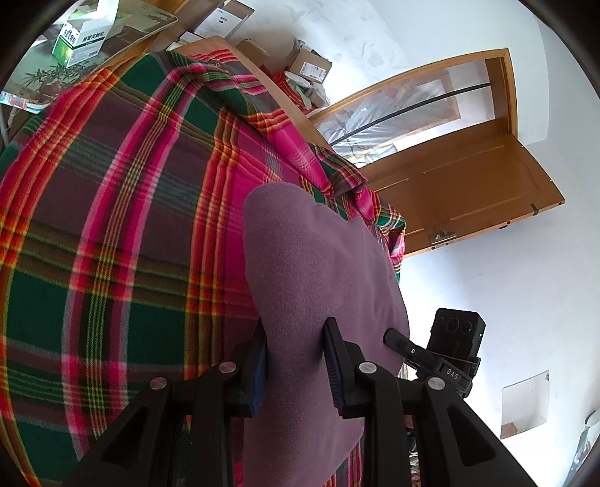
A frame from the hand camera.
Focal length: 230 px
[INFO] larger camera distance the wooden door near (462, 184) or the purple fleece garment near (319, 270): the wooden door
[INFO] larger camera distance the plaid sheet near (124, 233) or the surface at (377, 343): the surface at (377, 343)
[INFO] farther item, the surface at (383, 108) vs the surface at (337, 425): the surface at (383, 108)
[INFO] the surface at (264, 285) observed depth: 113 mm
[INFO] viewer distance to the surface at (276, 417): 95 mm
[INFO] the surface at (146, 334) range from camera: 91 mm
